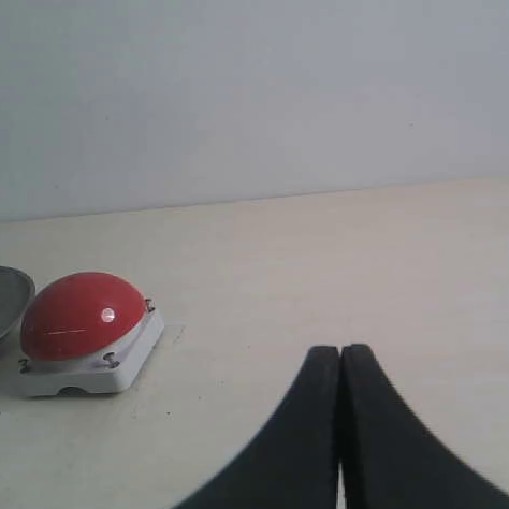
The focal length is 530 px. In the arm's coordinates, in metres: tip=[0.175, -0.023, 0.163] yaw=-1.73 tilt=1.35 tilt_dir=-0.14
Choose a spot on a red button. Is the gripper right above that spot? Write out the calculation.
Red button: pixel (78, 321)
Going straight down, the gripper lands: below the picture
Error right in the picture ≈ -0.198 m
Error up in the picture ≈ 0.209 m
Picture right, in the arm's axes = (cos(yaw), sin(yaw)) = (cos(-1.73), sin(-1.73)) = (-0.159, -0.987)
Picture up, in the arm's axes = (-sin(yaw), cos(yaw)) = (0.987, -0.159)
Move = error right × picture right + error up × picture up = -0.198 × (-0.159, -0.987) + 0.209 × (0.987, -0.159) = (0.238, 0.162) m
Goal = tip + move = (0.175, -0.023) + (0.238, 0.162) = (0.413, 0.139) m
Distance to move = √(0.238² + 0.162²) = 0.288 m
Lined up (within 0.02 m)? 0.288 ≥ 0.02, so no
